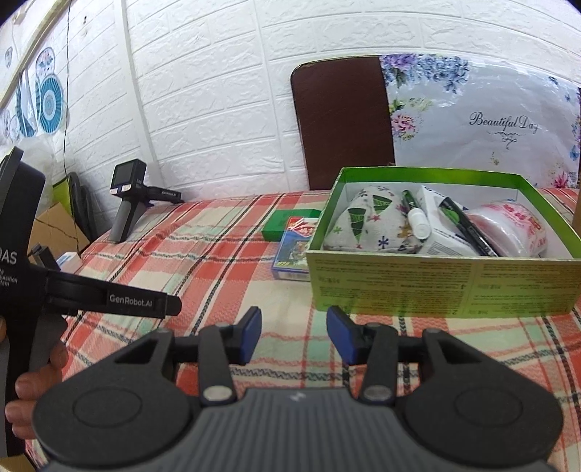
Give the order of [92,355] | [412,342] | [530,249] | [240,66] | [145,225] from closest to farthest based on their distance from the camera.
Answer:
[412,342], [530,249], [92,355], [240,66], [145,225]

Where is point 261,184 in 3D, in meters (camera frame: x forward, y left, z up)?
(0.557, 0.077, 0.141)

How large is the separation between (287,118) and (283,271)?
330 millimetres

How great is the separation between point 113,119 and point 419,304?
76.3 centimetres

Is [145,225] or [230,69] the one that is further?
[145,225]

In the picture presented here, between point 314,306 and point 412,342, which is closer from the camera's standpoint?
point 412,342

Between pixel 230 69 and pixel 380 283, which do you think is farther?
pixel 230 69

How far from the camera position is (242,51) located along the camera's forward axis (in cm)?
40.7

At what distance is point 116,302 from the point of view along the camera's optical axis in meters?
0.13

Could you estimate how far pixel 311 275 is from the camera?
0.727 ft

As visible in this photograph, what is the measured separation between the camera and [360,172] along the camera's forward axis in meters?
0.36

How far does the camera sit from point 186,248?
0.39 meters

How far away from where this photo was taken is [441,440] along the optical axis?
3.8 centimetres

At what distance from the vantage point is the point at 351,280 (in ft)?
0.70

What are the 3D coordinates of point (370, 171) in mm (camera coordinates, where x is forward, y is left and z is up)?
(353, -101, 109)

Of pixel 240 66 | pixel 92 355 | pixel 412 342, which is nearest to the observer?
pixel 412 342

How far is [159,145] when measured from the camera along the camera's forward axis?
1.794ft

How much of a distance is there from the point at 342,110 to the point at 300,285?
12.93 inches

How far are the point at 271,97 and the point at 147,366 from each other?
1.662 feet

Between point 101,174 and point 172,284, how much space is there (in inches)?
22.86

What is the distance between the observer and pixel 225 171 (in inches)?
21.93

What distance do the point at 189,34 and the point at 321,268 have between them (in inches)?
21.70

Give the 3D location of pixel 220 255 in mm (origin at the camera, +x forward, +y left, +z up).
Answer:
(359, 105, -6)
